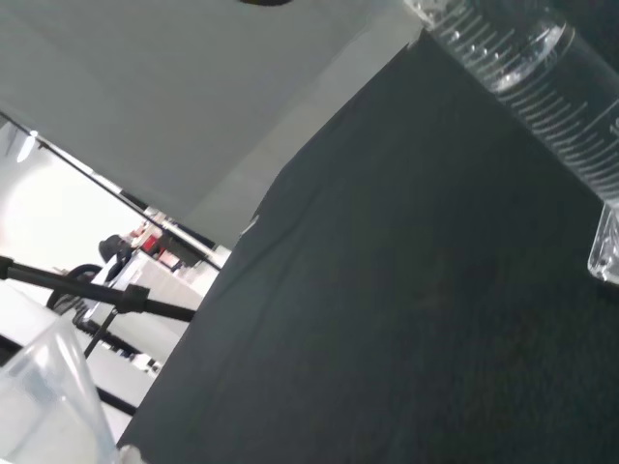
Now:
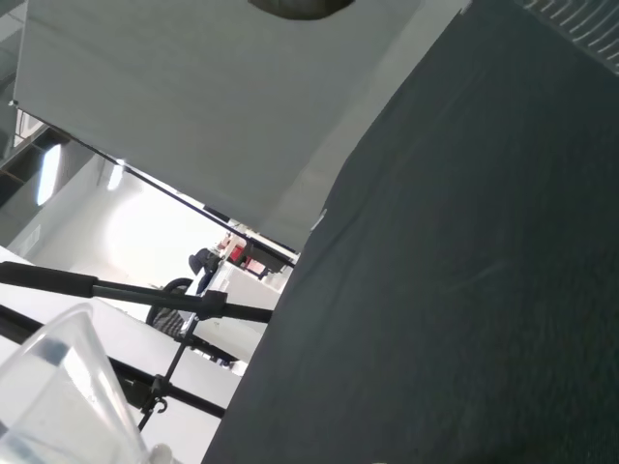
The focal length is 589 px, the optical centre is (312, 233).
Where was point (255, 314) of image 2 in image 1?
[176, 313]
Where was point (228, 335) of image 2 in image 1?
[131, 326]
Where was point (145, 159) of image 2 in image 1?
[66, 137]
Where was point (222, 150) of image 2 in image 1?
[151, 139]
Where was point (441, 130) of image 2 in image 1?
[383, 160]
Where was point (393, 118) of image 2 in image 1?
[333, 137]
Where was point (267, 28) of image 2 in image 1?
[212, 24]
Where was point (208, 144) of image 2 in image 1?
[136, 131]
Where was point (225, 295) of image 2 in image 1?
[147, 291]
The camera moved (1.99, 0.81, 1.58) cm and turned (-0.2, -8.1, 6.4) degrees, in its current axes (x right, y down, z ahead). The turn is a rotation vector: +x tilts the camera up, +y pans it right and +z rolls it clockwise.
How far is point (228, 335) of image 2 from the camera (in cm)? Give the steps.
Same point in image 1: (131, 326)
Lens distortion: small
With the camera's turn undone = (131, 326) rotated by (0.2, 8.1, -6.4) degrees = (230, 335)
Disparity in x = 230 - 228 = 2 px, too small to triangulate
Depth by eye ≈ 286.1 cm
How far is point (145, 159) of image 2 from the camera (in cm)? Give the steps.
Same point in image 1: (66, 137)
Lens distortion: small
With the camera's turn undone = (66, 137) rotated by (0.2, 8.1, -6.4) degrees = (150, 162)
Disparity in x = 150 - 145 = 5 px, too small to triangulate
Depth by eye ≈ 220.9 cm
